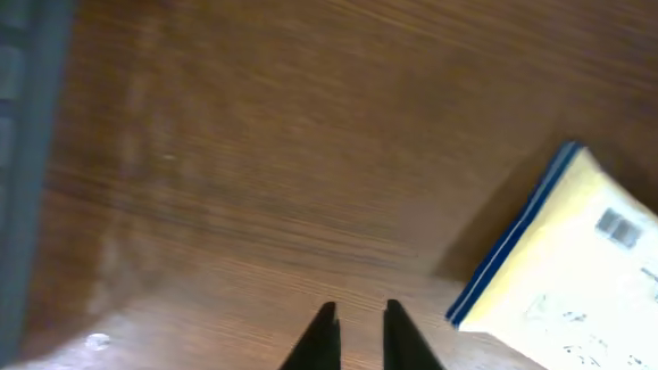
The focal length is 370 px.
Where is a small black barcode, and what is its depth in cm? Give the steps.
Position in the image: (616, 225)
Edge pixels: (602, 217), (635, 241)
Size in pixels = sqrt((635 - 602)^2 + (241 - 217)^2) = 41 px
True size ≈ 2.7 cm
Depth = focal length * true size / size in pixels = 370 * 2.7 / 41 = 24.4 cm
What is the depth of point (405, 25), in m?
0.238
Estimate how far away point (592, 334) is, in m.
0.250
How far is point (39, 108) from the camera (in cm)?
21.6
